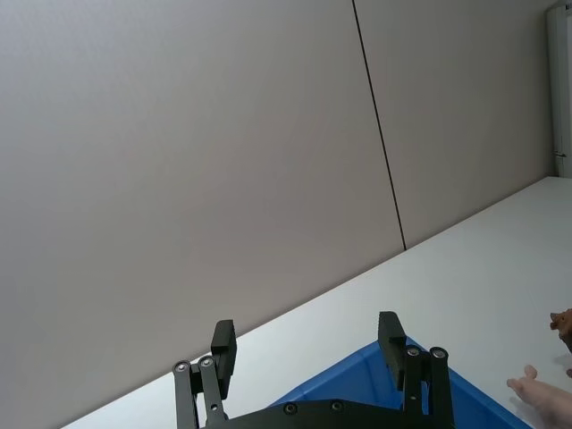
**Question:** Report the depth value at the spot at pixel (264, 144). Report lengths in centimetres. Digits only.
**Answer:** 53.8

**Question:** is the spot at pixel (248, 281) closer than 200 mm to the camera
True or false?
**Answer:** False.

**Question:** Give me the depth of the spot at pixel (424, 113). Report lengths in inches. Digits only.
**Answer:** 25.3

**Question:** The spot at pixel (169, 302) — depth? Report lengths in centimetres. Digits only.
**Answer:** 51.9

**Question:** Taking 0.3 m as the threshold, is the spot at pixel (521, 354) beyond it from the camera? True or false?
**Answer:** True.

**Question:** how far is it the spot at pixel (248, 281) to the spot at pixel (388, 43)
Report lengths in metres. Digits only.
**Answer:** 0.459

